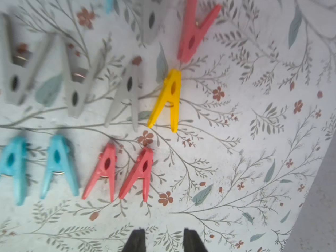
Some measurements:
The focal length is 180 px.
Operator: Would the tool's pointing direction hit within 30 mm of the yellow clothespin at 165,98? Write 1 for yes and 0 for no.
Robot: 0
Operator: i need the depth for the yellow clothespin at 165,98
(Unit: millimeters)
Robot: 165
